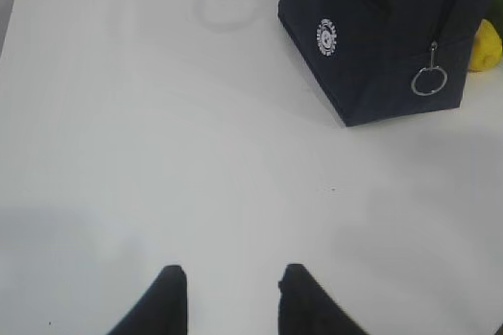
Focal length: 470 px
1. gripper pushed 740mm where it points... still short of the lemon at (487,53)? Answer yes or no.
No.
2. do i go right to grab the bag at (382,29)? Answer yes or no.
Yes.
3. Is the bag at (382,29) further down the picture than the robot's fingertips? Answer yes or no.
No.
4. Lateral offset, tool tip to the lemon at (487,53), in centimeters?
23.2cm to the right.
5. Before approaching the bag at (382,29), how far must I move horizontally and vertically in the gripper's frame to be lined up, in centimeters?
11.3cm to the right / 5.0cm up.
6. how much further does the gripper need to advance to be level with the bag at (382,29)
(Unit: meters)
0.268m.
